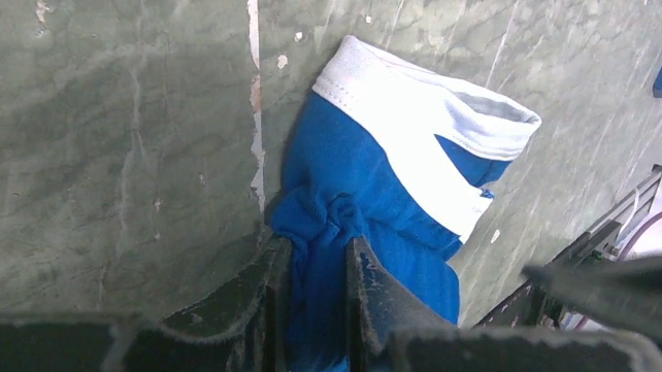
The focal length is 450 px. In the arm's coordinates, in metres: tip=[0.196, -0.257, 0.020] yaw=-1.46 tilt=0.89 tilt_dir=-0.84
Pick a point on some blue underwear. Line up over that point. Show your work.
Blue underwear: at (369, 176)
Where the gripper would land: (301, 224)
Offset right in the image ≈ 0.009 m
Offset up in the image ≈ 0.023 m
Image right, in the arm's axes = (cos(yaw), sin(yaw)) = (cos(-1.46), sin(-1.46)) = (0.111, -0.994)
Image up, in the arm's axes = (-sin(yaw), cos(yaw)) = (0.994, 0.111)
Move = offset right × image right + offset up × image up = 0.009 × (0.111, -0.994) + 0.023 × (0.994, 0.111) = (0.024, -0.006) m
New position = tip + move = (0.196, -0.257) + (0.024, -0.006) = (0.220, -0.263) m
Distance to move = √(0.024² + (-0.006)²) = 0.025 m
Lined up already (within 0.02 m)? 0.025 ≥ 0.02, so no
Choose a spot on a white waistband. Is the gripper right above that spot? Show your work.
White waistband: at (420, 109)
Where the gripper would land: (301, 224)
Offset right in the image ≈ 0.038 m
Offset up in the image ≈ 0.038 m
Image right, in the arm's axes = (cos(yaw), sin(yaw)) = (cos(-1.46), sin(-1.46)) = (0.111, -0.994)
Image up, in the arm's axes = (-sin(yaw), cos(yaw)) = (0.994, 0.111)
Move = offset right × image right + offset up × image up = 0.038 × (0.111, -0.994) + 0.038 × (0.994, 0.111) = (0.042, -0.034) m
New position = tip + move = (0.196, -0.257) + (0.042, -0.034) = (0.238, -0.291) m
Distance to move = √(0.042² + (-0.034)²) = 0.054 m
Lined up (within 0.02 m)? 0.054 ≥ 0.02, so no
